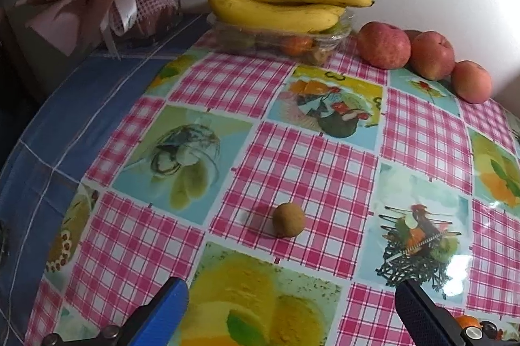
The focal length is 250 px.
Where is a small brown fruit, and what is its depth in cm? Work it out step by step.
Pixel: (288, 217)
Edge pixels: (286, 202), (291, 237)
Span in the image = √((291 − 286)² + (237 − 202)²) = 35 px
Actual span ≈ 2.6 cm
Distance = focal length × actual span / span in the image = 250 × 2.6 / 35 = 18.6 cm
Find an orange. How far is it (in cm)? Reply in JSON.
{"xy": [468, 321], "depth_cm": 14.9}
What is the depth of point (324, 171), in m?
0.223
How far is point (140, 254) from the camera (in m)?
0.183
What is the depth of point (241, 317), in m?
0.171
